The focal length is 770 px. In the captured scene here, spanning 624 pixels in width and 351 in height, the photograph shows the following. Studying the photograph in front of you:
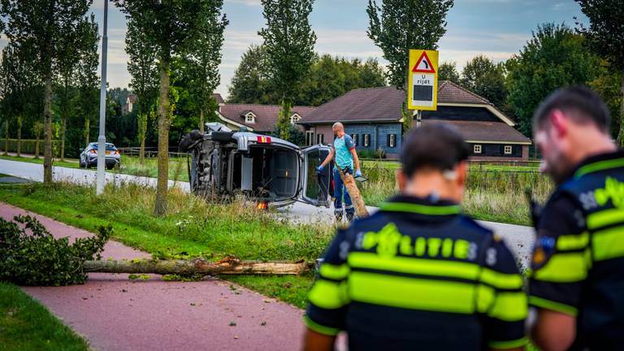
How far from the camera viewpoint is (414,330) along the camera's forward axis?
2242 millimetres

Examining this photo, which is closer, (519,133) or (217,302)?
(217,302)

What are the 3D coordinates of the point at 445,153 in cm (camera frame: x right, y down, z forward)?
(41, -7, 237)

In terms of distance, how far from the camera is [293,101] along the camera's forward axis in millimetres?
39250

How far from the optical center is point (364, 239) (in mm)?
2350

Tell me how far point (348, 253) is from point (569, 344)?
0.72 m

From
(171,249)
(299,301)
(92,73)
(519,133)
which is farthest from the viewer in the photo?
(519,133)

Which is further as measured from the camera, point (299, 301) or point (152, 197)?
point (152, 197)

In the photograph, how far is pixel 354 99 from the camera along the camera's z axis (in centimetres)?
7431

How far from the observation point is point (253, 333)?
692 cm

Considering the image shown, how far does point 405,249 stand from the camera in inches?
89.6

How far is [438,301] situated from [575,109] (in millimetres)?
739

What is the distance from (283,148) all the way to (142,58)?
80.5ft

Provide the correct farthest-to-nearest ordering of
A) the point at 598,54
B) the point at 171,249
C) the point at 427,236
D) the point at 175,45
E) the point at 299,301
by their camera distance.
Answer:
1. the point at 598,54
2. the point at 175,45
3. the point at 171,249
4. the point at 299,301
5. the point at 427,236

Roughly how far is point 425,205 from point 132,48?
39.2 m

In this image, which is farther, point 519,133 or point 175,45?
point 519,133

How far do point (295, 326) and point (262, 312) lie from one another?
631 mm

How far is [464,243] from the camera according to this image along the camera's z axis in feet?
7.45

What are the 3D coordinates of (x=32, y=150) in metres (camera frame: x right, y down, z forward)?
(-28.13, -2.50, 77.69)

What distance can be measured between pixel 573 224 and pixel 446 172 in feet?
1.32

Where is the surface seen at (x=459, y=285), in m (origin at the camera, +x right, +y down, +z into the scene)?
(0.43, 0.32, 2.25)

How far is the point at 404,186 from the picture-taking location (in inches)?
95.1

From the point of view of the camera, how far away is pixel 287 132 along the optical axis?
39312mm
